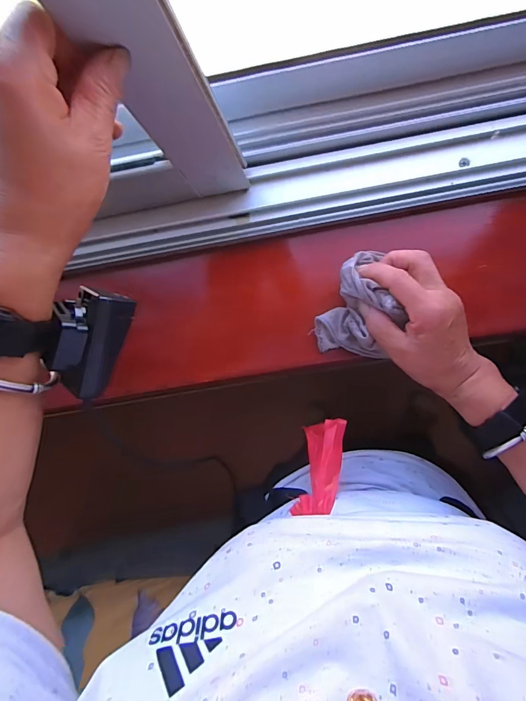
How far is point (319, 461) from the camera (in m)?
0.361
